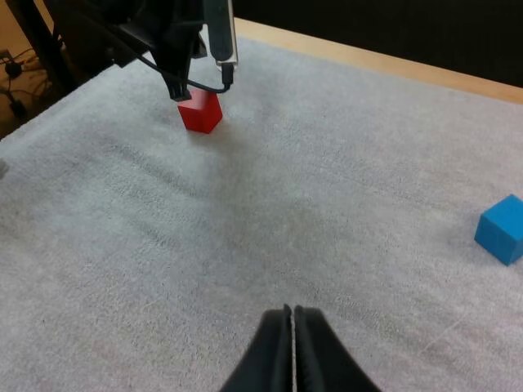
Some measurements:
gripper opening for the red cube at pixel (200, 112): 53 mm
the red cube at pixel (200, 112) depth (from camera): 634 mm
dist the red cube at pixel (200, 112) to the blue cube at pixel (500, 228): 374 mm
